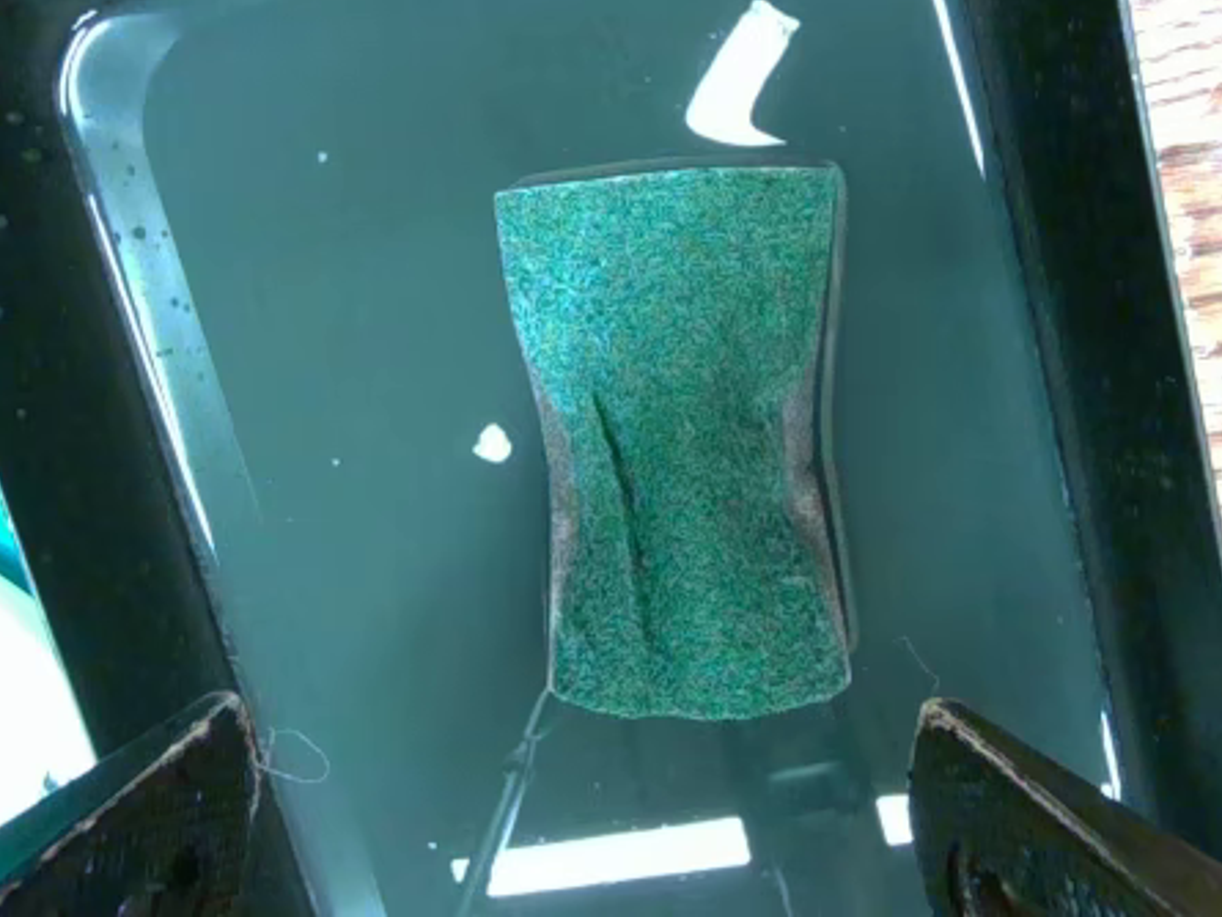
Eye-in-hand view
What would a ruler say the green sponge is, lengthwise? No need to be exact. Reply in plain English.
Somewhere around 9 cm.
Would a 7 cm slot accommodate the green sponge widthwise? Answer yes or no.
Yes.
